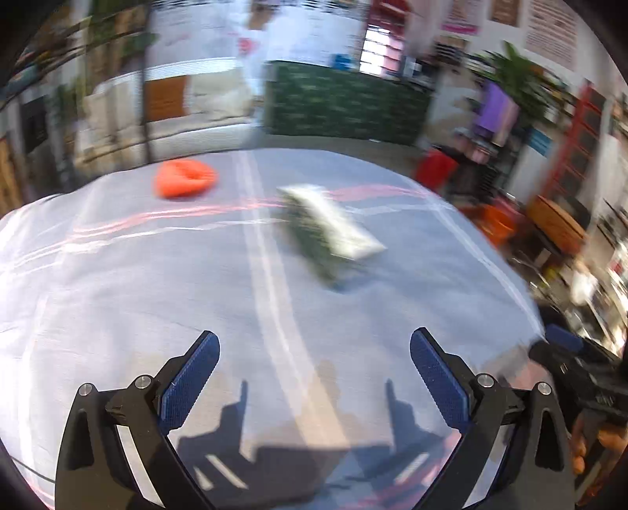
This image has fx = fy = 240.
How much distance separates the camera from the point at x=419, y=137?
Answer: ~246.0 centimeters
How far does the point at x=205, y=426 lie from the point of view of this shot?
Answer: ~12.2 centimeters
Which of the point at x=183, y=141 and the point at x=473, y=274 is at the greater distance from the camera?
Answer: The point at x=183, y=141
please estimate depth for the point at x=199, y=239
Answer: ~24.9 centimeters
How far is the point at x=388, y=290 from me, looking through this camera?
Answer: ~23.5 centimeters
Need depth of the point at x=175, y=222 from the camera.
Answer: ~26.2 centimeters
